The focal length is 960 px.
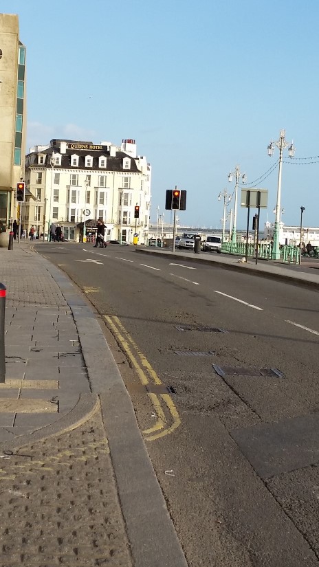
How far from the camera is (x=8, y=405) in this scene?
332 inches

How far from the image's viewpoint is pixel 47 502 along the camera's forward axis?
19.4 feet

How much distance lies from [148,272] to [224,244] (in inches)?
1842

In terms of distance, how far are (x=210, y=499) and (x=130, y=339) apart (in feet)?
26.1

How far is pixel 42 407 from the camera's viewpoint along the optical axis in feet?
27.6

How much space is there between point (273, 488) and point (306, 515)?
58 centimetres

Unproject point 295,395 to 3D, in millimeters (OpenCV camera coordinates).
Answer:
(1417, 1170, 10071)

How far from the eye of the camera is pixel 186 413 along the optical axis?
356 inches

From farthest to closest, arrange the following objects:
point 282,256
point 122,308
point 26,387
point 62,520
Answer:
point 282,256, point 122,308, point 26,387, point 62,520

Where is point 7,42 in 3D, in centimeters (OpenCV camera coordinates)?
(-1151, -1826, 7297)

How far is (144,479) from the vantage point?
6.52m

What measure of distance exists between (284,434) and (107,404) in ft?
5.51

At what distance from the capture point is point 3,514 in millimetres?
5653

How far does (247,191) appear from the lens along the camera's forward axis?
41.9 m

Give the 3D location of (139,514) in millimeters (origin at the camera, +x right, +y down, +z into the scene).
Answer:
(-121, 1384, 5773)

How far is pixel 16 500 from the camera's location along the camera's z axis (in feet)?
19.5

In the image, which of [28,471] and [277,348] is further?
[277,348]

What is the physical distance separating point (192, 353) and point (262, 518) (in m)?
7.03

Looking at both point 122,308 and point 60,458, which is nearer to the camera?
point 60,458

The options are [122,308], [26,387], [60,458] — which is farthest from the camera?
[122,308]

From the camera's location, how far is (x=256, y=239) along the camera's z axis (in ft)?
174

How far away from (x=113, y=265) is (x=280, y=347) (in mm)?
24392
